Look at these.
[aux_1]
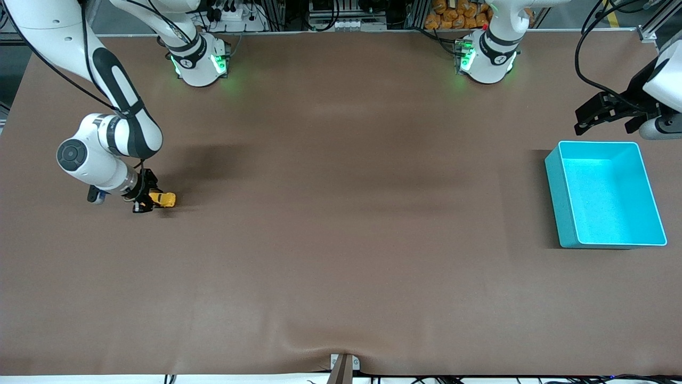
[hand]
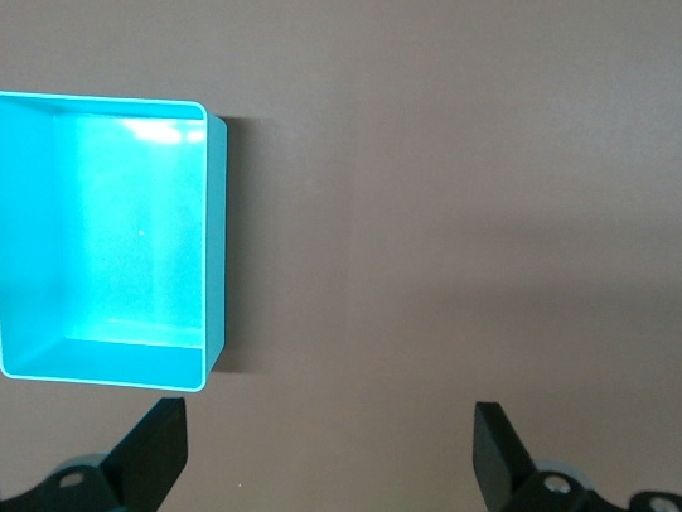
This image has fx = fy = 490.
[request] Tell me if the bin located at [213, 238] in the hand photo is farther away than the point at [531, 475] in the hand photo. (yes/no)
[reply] Yes.
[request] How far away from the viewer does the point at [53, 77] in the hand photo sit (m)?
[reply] Approximately 0.611 m.
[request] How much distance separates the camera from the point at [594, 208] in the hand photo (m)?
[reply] Approximately 0.593 m.
